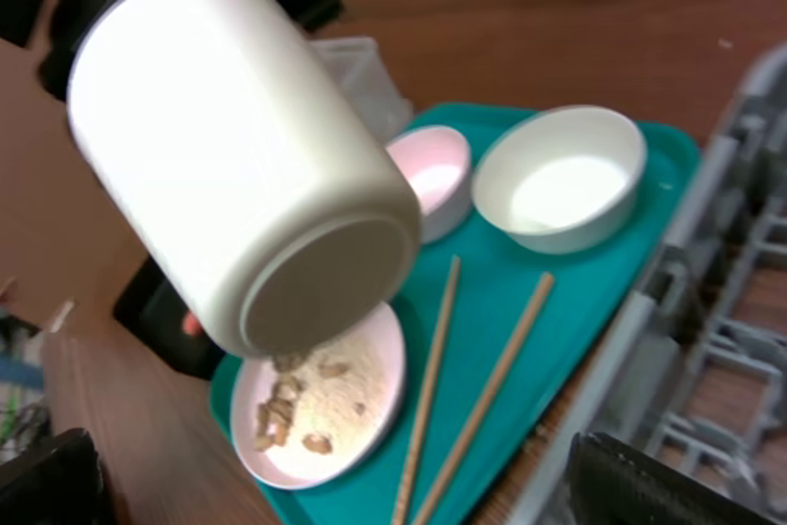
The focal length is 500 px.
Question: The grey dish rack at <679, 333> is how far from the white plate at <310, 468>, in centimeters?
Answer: 27.6

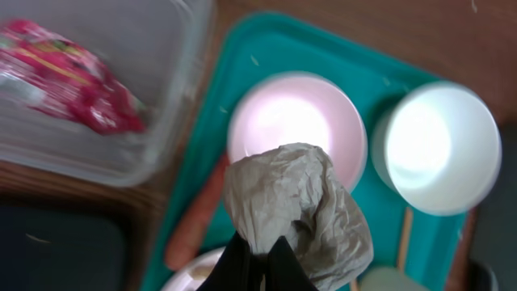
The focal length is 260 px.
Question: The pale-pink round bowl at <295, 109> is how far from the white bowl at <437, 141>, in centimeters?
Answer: 16.8

